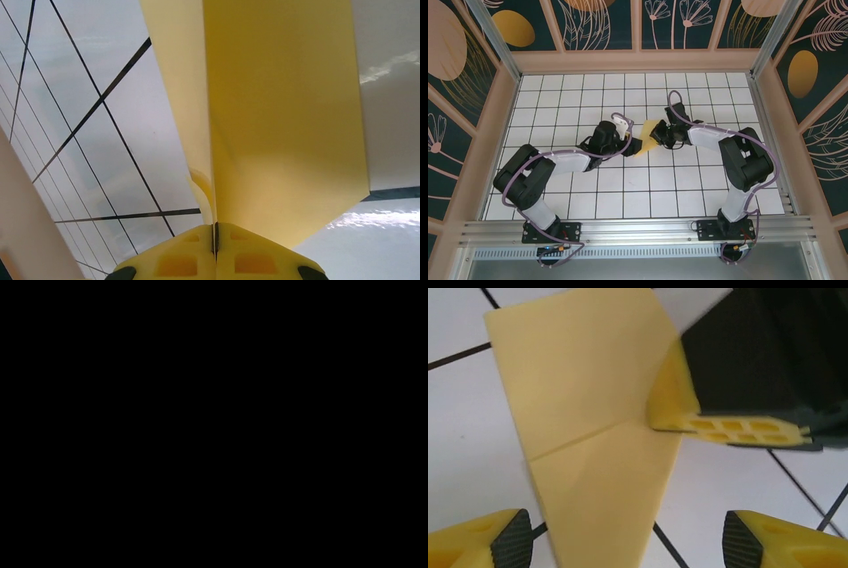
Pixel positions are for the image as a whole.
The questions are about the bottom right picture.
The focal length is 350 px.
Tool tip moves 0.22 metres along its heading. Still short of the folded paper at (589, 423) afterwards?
No.
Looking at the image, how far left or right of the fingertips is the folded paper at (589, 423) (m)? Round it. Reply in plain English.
Taken left-right from the claw, the folded paper at (589, 423) is located 0.02 metres to the left.
